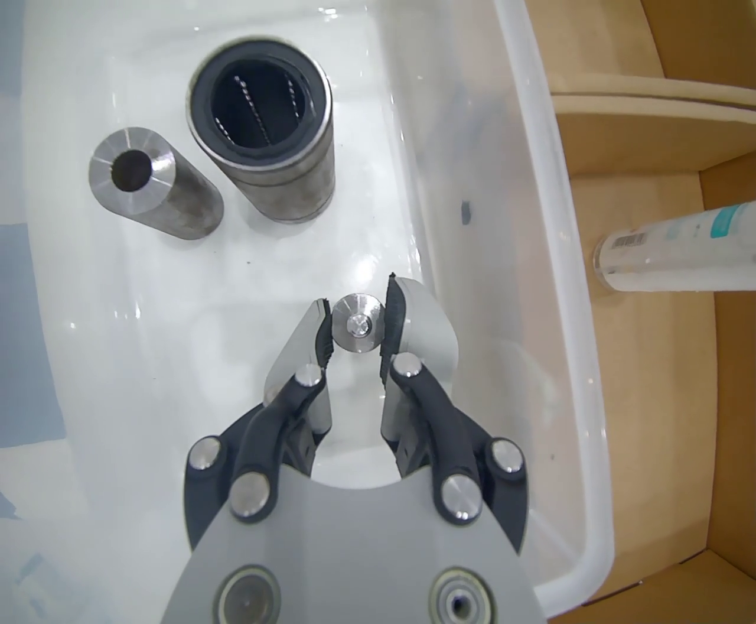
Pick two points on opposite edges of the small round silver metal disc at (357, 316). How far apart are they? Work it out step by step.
Actual size ≈ 2.7 cm
Opposite edges: (357, 352), (358, 293)
Size in pixels = √((358 − 357)² + (352 − 293)²) = 59 px
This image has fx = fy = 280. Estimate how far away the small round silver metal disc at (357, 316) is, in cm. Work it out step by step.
Distance = focal length × actual size / size in pixels = 280 × 2.7 / 59 = 12.8 cm
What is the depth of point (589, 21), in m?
0.184
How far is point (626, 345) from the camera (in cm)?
19.1
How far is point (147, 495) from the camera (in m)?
0.161
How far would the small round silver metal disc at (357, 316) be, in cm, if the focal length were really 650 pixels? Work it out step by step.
Distance = focal length × actual size / size in pixels = 650 × 2.7 / 59 = 29.7 cm
